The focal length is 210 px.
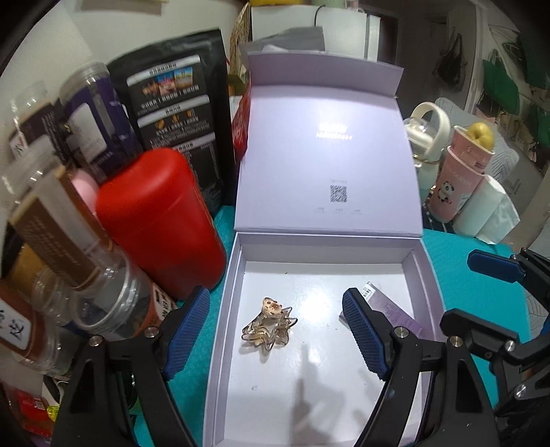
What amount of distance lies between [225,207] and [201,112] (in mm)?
154

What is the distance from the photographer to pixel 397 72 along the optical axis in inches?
7.81

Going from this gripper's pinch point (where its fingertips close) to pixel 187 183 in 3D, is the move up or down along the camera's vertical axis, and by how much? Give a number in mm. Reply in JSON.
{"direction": "up", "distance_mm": 76}

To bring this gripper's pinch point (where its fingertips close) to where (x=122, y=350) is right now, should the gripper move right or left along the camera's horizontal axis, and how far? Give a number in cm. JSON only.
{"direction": "left", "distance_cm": 6.1}

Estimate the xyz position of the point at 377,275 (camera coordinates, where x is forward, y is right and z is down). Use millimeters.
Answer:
(243, 133, 54)

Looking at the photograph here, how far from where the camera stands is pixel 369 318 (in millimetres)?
82

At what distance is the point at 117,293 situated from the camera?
0.401 ft

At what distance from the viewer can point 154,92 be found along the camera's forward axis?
0.166 m

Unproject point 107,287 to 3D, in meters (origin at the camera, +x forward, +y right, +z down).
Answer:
(0.120, -0.127, 0.042)

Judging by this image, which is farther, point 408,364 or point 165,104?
point 165,104

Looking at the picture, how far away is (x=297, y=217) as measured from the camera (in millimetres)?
220

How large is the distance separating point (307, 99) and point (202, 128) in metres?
0.145

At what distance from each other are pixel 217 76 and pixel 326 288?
280 mm

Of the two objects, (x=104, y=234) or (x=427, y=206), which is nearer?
(x=104, y=234)

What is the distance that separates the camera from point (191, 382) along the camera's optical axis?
0.549 feet

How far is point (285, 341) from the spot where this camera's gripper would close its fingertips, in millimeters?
103

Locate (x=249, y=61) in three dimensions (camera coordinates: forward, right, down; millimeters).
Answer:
(219, -34, -235)

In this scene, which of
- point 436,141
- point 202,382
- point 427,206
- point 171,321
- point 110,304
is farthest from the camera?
point 427,206

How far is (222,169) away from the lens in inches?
10.66

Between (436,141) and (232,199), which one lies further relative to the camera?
(232,199)

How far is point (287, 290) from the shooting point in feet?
0.778

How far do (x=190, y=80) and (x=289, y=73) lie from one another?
140mm

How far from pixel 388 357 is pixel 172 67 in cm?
29.4

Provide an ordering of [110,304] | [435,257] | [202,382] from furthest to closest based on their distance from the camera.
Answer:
[435,257] > [202,382] > [110,304]

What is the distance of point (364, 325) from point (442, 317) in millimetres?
52

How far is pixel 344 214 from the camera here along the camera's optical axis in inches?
8.57

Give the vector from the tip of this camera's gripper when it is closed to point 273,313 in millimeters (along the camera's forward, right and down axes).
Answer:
(57, 0, 41)
